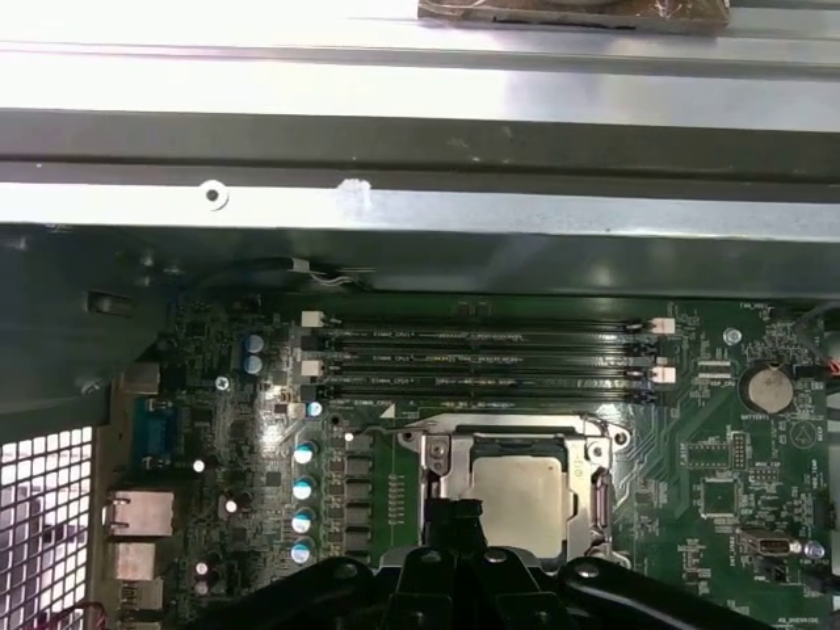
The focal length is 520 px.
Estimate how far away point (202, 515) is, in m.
0.225
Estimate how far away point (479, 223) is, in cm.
8.5
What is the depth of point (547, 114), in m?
0.266
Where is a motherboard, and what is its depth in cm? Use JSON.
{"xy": [639, 433], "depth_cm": 23.1}
